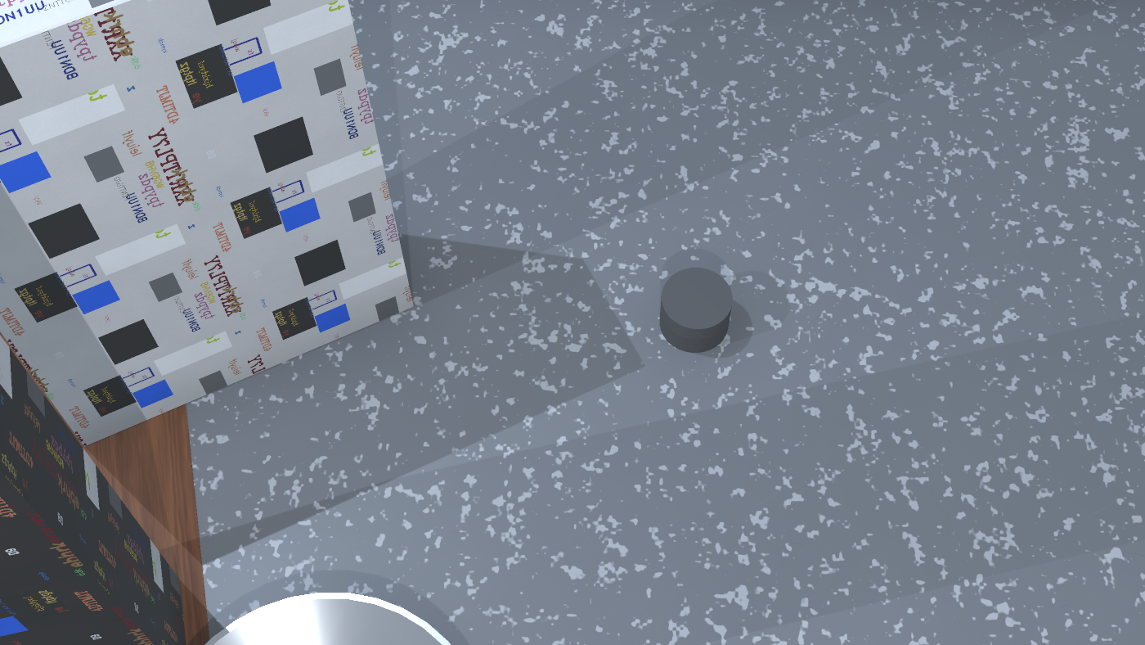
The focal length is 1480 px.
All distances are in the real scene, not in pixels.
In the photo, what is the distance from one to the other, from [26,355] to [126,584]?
5.05 inches

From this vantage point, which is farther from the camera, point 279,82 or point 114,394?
point 114,394

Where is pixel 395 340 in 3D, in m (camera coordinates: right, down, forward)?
(-0.094, 0.010, 0.783)

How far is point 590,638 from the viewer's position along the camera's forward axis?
0.704 metres

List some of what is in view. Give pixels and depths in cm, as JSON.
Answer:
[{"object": "cylinder", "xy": [695, 309], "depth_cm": 76.0}]

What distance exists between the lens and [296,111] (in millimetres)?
619

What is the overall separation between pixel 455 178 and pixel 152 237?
227 mm

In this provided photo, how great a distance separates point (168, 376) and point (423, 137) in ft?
0.682

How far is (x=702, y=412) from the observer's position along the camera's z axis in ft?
2.495

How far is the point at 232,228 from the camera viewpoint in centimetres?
66.4

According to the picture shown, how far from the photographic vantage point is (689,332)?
75.9cm

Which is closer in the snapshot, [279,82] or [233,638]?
[279,82]

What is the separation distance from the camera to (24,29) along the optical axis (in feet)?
1.711

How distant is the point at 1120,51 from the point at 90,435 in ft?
2.032

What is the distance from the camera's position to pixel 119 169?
59.8 cm

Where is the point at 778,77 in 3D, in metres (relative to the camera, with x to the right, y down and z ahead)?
(0.120, -0.143, 0.865)

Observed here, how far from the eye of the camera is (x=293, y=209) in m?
0.673

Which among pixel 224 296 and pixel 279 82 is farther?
pixel 224 296
